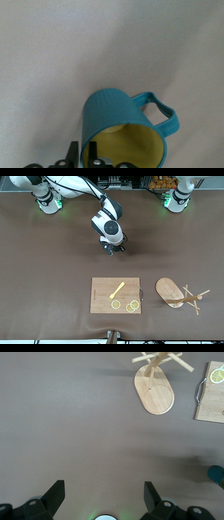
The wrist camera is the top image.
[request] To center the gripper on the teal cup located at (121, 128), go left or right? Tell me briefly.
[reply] Right!
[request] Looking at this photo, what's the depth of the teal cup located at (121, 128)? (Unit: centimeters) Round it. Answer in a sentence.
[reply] The teal cup located at (121, 128) sits about 23cm away.
